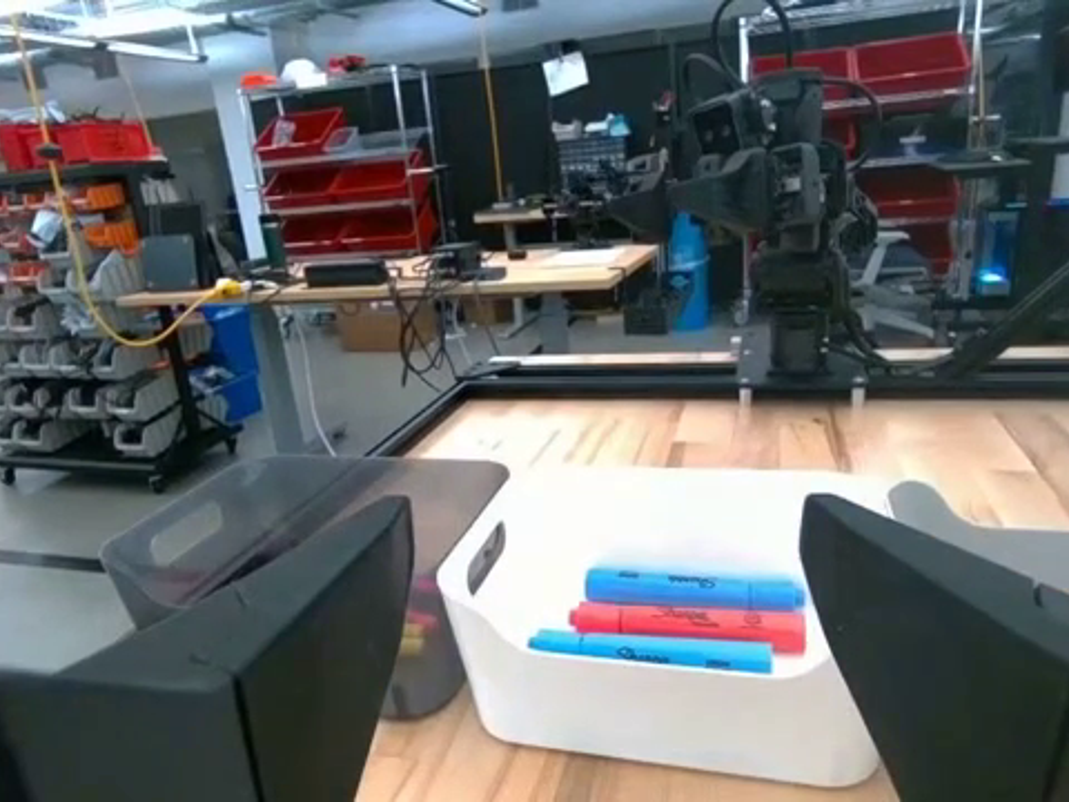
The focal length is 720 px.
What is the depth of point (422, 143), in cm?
373.9
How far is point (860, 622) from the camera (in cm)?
9.1
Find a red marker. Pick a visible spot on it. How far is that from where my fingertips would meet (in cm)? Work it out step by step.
Where the fingertips would meet: at (616, 533), depth: about 11.0 cm
Red marker: at (680, 622), depth: about 36.7 cm
Ahead = object depth - fingertip depth = 36.7 - 11.0 = 25.7 cm
Right of the fingertips: about 5.7 cm
Down from the fingertips: about 9.1 cm
Total distance = sqrt(ahead^2 + right^2 + down^2) = sqrt(25.7^2 + 5.7^2 + 9.1^2) = 27.9 cm
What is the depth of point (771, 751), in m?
0.288
